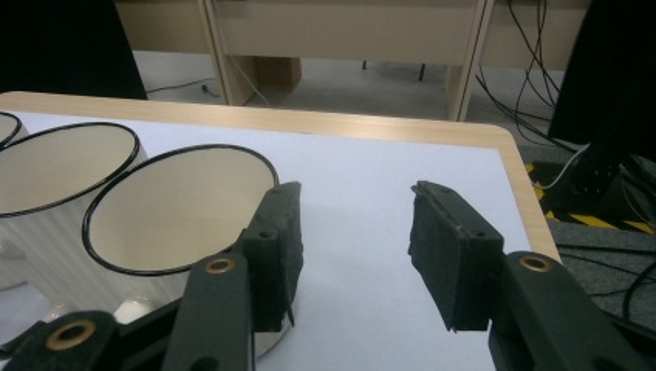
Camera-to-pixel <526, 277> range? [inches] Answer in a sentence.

It's 2.4 in away.

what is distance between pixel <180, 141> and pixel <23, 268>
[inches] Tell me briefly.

About 9.0 in apart.

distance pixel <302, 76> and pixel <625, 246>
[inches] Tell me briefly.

Just about 75.1 in.

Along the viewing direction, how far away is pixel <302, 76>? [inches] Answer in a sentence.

Its depth is about 90.1 in.

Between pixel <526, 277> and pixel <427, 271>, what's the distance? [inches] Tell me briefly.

Around 1.2 in.

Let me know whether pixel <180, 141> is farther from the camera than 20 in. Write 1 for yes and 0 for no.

0

